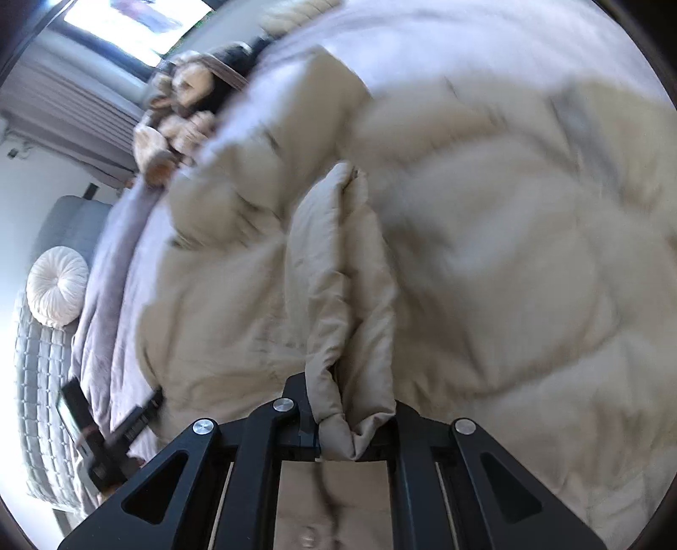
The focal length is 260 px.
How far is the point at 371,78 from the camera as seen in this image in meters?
0.229

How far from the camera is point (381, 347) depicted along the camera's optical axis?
8.5cm

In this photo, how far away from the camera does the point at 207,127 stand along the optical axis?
50.3cm

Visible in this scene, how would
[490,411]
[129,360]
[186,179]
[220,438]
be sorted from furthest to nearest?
[129,360], [186,179], [490,411], [220,438]

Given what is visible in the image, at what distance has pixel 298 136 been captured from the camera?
181mm

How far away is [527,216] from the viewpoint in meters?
0.122

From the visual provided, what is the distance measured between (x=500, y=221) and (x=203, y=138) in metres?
0.680

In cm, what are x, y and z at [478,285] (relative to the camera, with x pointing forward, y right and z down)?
(12.6, 7.4, -0.3)

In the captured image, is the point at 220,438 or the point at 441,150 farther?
the point at 441,150

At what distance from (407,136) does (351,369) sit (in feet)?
0.596

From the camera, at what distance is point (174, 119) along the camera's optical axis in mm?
502

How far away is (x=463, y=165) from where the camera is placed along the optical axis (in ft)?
0.501

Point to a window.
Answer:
(140, 21)

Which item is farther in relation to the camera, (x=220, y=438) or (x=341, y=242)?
(x=341, y=242)

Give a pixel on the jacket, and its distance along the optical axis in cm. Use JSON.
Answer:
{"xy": [486, 253], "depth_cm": 12.8}

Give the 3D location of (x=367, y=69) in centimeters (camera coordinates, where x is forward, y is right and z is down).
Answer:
(24.1, 3.7, -27.5)

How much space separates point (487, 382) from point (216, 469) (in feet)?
0.388

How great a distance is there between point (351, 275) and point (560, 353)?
10.6 cm

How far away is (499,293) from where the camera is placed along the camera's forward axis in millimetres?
119
